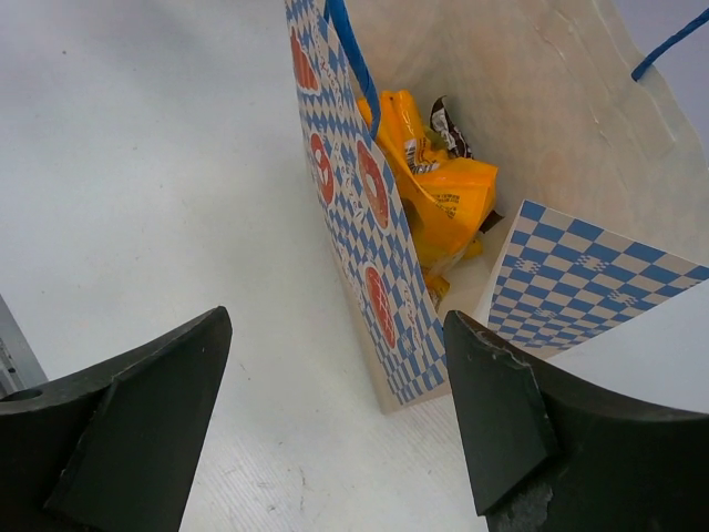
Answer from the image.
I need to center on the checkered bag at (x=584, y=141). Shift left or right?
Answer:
Right.
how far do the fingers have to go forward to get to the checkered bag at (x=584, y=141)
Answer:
Around 13.0 cm.
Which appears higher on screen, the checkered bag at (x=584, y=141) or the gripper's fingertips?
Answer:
The checkered bag at (x=584, y=141).
